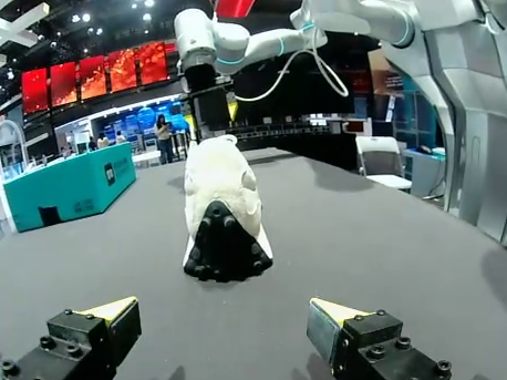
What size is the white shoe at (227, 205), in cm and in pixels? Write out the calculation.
Real size ≈ 13.4 cm
Endpoints: (227, 135), (227, 279)
Size in pixels = 279 - 135 = 144 px
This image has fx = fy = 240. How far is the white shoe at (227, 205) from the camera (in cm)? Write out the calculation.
Depth = focal length · real size / size in pixels = 240 · 13.4 / 144 = 22.3 cm
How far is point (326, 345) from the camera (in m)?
0.079
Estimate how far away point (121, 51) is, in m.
3.775
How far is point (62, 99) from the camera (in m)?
3.694
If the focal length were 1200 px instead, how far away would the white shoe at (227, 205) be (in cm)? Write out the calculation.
Depth = focal length · real size / size in pixels = 1200 · 13.4 / 144 = 111.7 cm
